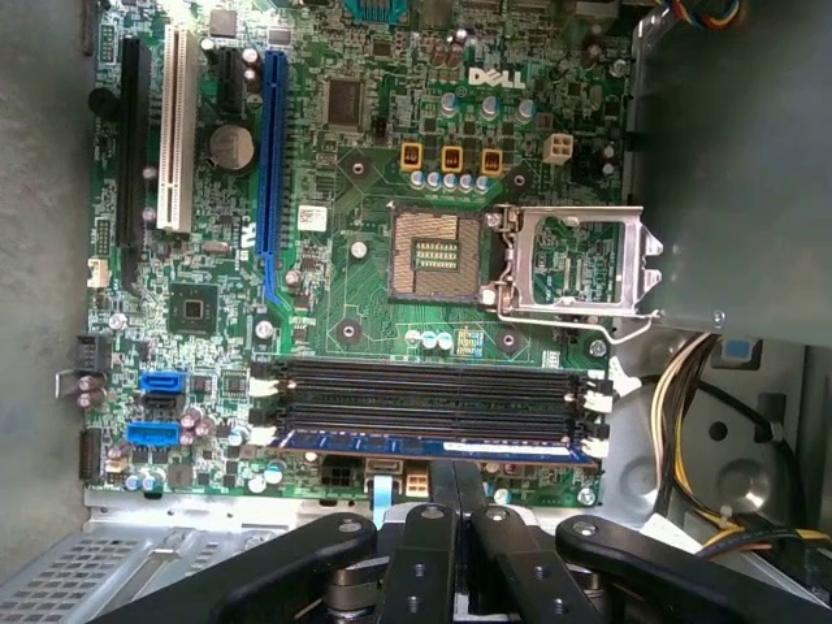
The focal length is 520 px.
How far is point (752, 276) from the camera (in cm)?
16.3
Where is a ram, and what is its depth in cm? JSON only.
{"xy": [442, 443], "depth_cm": 22.4}
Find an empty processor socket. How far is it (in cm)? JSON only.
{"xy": [428, 251], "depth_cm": 23.8}
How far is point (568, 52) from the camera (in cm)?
23.7
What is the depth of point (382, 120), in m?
0.225
